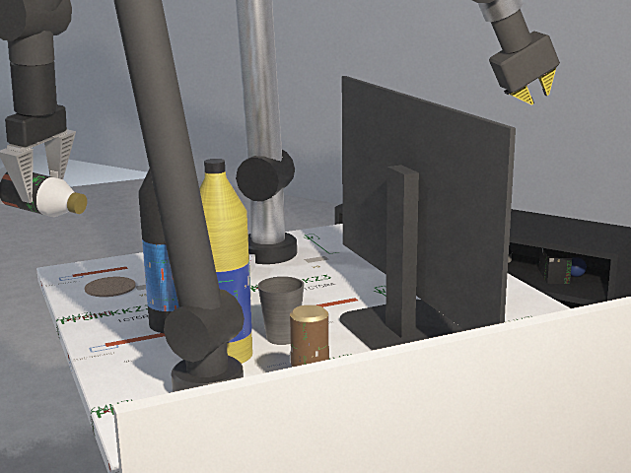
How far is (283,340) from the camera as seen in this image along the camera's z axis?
1.42 metres

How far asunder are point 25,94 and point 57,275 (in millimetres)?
575

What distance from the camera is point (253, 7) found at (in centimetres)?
163.8

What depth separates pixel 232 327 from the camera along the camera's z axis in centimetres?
124.2

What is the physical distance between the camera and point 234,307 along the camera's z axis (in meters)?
1.25

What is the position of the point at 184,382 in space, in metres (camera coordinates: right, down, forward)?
(-0.181, 0.203, 1.233)

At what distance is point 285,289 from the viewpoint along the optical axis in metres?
1.45

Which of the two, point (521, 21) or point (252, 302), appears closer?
point (521, 21)

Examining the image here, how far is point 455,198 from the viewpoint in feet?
4.09

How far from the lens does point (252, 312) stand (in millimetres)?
1543

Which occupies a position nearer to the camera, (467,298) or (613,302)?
(613,302)

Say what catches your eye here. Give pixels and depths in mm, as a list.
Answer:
- monitor (425, 213): 1336 mm
- coaster (109, 287): 1658 mm
- bottle (43, 195): 1295 mm
- cup (279, 305): 1388 mm

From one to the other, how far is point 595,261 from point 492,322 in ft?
5.07

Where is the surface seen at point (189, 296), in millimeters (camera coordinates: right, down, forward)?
(-171, 81, 1209)

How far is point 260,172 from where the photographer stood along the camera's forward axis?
5.639ft

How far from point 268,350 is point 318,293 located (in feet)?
0.82

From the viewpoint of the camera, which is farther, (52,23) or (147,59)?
(52,23)

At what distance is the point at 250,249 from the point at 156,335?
36.1 centimetres
